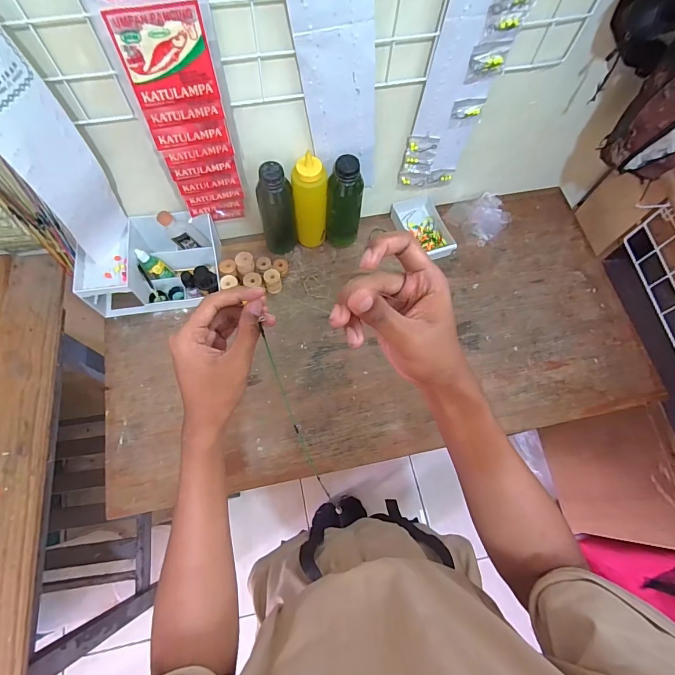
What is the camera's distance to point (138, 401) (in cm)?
66.5

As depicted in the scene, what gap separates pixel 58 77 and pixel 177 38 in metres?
0.16

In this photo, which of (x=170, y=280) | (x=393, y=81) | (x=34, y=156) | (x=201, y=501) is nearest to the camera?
(x=201, y=501)

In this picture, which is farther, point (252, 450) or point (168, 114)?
point (252, 450)

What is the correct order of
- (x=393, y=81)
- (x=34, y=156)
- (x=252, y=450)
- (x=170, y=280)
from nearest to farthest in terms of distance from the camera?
(x=34, y=156), (x=393, y=81), (x=252, y=450), (x=170, y=280)

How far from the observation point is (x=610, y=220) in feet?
2.82

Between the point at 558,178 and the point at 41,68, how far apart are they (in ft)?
3.02

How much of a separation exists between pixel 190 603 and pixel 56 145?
0.54 m

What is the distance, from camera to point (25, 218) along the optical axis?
0.59 meters

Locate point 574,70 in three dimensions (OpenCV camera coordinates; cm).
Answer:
(36.6, -41.0, 62.2)

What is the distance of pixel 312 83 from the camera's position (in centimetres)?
53.1

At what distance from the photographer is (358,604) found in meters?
0.33

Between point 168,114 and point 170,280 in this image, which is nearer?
point 168,114

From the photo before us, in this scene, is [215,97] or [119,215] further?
[119,215]

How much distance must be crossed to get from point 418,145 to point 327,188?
167 mm

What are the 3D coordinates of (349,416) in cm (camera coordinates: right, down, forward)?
(2.0, 14.3, 66.7)

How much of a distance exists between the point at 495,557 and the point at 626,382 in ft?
1.75

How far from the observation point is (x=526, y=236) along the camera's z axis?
0.84 metres

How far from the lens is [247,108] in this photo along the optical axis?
563mm

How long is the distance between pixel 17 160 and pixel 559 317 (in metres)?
0.88

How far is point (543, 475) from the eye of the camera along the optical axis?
4.346 feet

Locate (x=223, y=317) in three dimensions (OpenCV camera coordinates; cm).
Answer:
(-10.7, -1.7, 35.4)

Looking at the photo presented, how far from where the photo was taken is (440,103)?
1.964 ft
